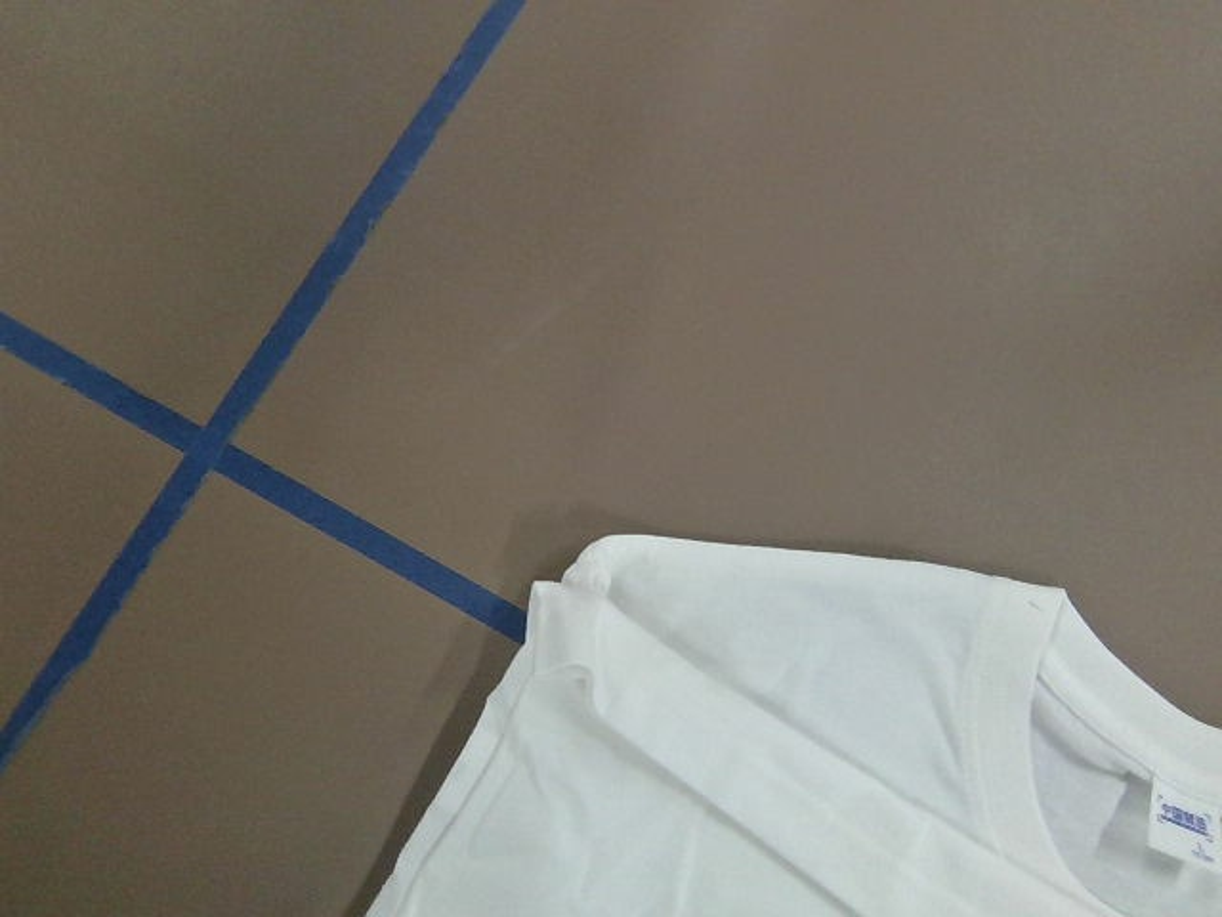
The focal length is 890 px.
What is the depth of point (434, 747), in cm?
28.5
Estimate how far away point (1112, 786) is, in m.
0.31
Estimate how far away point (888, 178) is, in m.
0.33
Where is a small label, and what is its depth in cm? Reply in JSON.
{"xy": [1180, 820], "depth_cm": 31.4}
